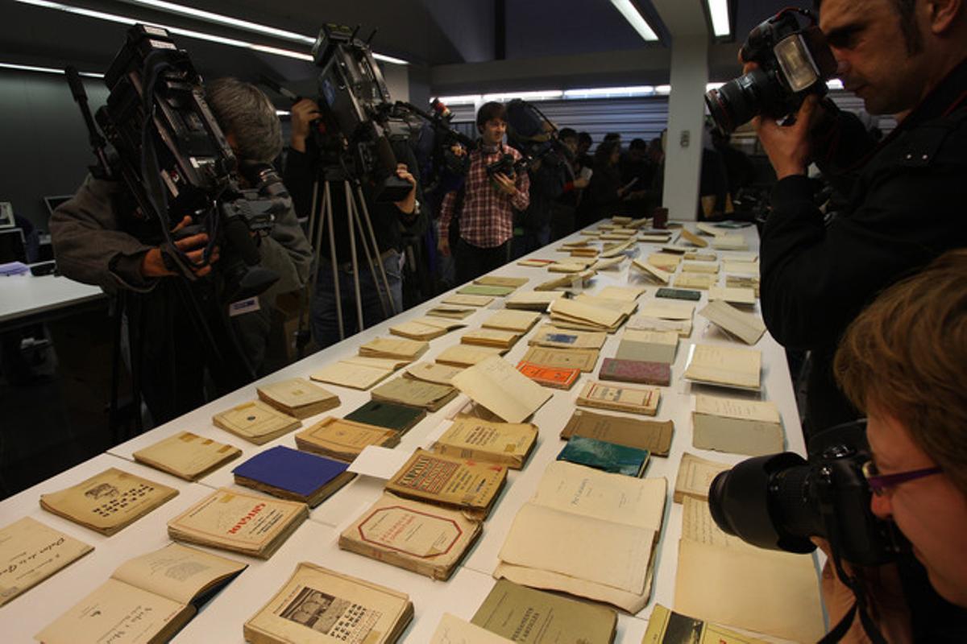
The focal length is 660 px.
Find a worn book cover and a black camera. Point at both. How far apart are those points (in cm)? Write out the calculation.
Worn book cover: pixel (412, 536), depth: about 100.4 cm
Black camera: pixel (807, 501), depth: about 73.8 cm
Offset in the image plane: about 48.4 cm
Depth offset = 100.4 - 73.8 = 26.6 cm
Straight-line distance = sqrt(offset in the image plane^2 + depth offset^2) = sqrt(48.4^2 + 26.6^2) = 55.2 cm
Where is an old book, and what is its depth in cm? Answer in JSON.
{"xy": [586, 524], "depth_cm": 101.9}
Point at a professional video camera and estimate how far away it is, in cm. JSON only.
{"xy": [179, 163], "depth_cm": 131.2}
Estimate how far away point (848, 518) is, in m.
0.680
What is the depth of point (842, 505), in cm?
68.7
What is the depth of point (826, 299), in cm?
99.7
